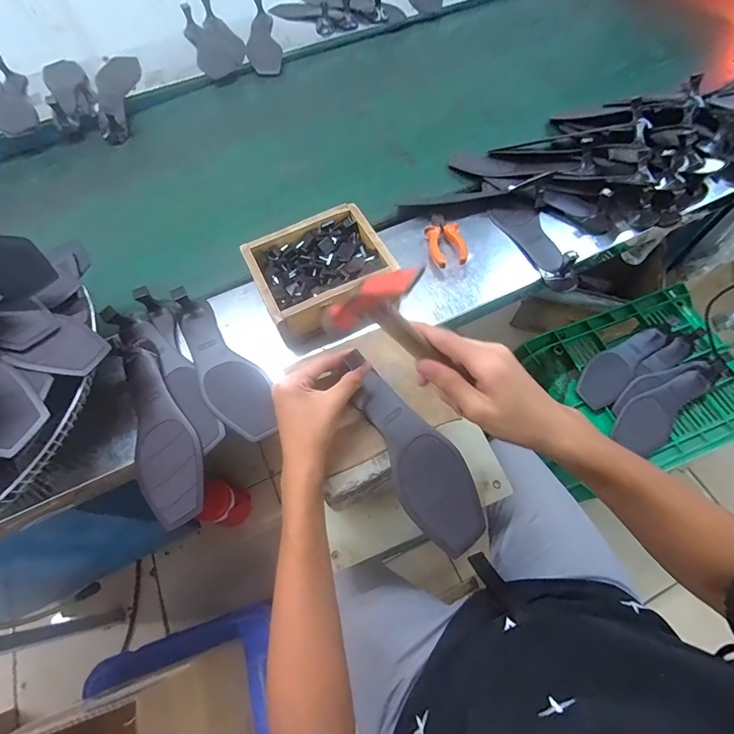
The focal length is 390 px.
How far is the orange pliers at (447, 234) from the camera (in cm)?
59.1
